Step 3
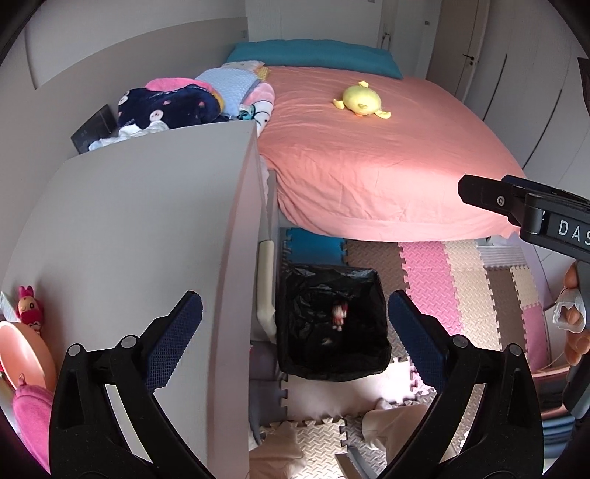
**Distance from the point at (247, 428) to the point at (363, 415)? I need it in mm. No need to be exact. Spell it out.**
six hundred seventy-four millimetres

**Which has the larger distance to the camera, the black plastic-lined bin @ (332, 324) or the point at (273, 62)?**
the point at (273, 62)

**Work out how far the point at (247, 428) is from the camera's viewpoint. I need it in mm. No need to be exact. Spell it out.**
two hundred eighteen millimetres

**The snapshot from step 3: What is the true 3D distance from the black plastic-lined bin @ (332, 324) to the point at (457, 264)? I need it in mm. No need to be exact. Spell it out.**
seven hundred ninety-three millimetres

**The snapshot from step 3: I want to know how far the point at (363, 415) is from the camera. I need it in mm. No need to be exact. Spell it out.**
six hundred thirty-six millimetres

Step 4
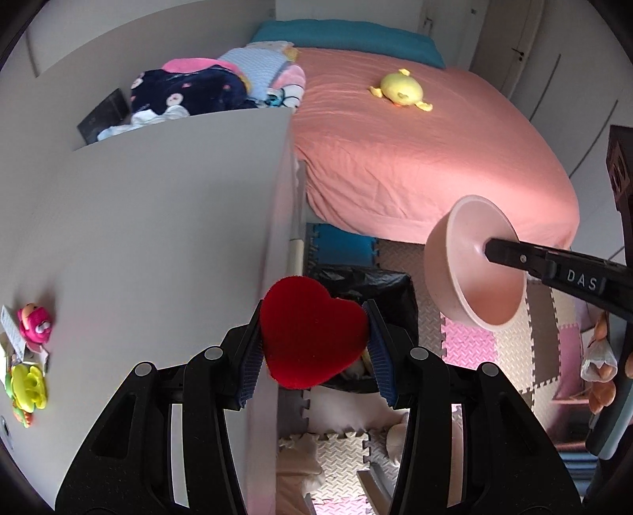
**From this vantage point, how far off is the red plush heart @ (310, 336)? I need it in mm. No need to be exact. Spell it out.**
ninety-six millimetres

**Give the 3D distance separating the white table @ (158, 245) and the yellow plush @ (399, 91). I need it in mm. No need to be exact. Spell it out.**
nine hundred eighty-four millimetres

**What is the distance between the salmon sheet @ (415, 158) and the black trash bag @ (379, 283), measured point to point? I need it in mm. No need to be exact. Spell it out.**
four hundred fifteen millimetres

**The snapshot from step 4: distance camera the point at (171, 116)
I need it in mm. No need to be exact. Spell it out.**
three hundred fifty-nine millimetres

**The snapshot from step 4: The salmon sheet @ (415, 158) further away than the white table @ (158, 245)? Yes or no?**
yes

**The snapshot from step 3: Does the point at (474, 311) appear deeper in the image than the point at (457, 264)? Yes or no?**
no

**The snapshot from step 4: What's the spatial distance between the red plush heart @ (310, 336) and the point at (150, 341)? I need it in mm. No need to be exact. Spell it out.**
one hundred thirty-two millimetres

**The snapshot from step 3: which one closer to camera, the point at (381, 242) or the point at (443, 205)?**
the point at (443, 205)

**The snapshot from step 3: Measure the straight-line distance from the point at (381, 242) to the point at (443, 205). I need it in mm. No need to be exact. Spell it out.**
three hundred sixty-three millimetres

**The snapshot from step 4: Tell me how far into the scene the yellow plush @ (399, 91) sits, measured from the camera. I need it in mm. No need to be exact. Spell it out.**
seven hundred seventy-four millimetres

